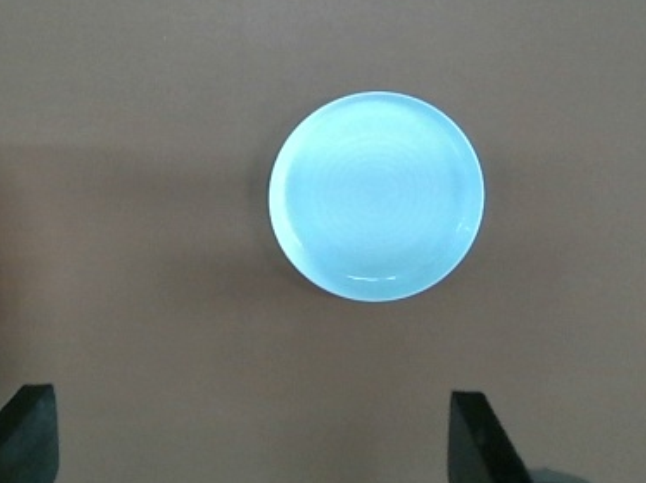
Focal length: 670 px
lateral correction for the light blue plate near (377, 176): Right
forward distance from the gripper tips along the approach axis to the light blue plate: 42.5cm
